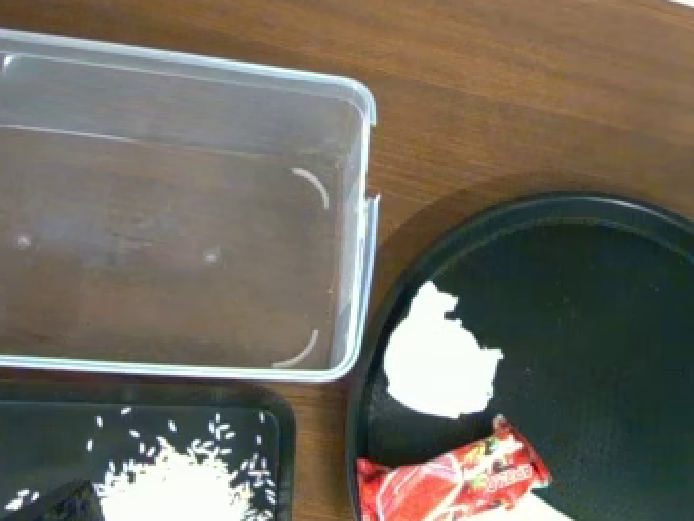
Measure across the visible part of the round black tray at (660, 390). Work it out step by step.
True size: about 24.1 cm
Edge pixels: (564, 511), (678, 219)
Size in pixels = sqrt((678 - 564)^2 + (511 - 219)^2) = 313 px
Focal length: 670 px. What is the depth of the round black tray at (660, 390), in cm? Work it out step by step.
Depth = focal length * true size / size in pixels = 670 * 24.1 / 313 = 51.6 cm
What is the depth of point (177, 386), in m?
0.43
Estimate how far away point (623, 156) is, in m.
0.56
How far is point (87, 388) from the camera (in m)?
0.41
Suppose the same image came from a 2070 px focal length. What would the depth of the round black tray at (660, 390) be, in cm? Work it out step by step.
Depth = focal length * true size / size in pixels = 2070 * 24.1 / 313 = 159.4 cm
